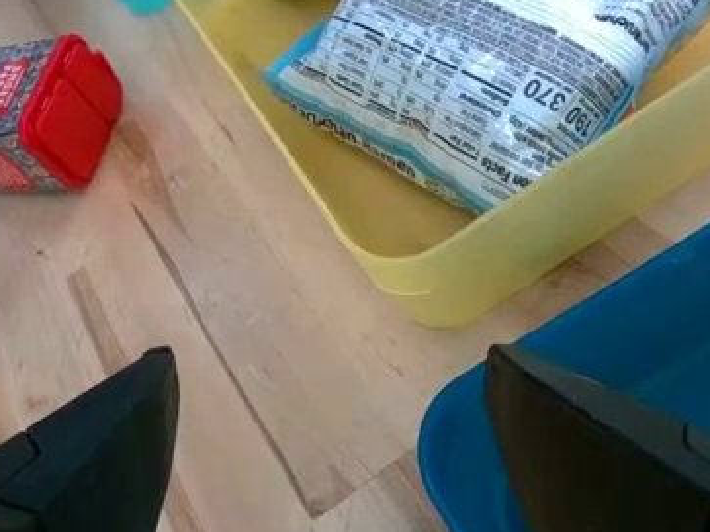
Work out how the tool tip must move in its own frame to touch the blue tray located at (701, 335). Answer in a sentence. It's 10.7 centimetres to the right, 2.3 centimetres down and 6.5 centimetres forward.
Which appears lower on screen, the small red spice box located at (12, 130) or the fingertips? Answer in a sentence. In the camera image, the fingertips appear lower than the small red spice box located at (12, 130).
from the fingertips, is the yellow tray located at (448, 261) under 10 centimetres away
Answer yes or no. yes
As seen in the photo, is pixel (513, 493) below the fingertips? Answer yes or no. Yes.
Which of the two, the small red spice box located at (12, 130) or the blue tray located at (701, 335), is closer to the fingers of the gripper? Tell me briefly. closer: the blue tray
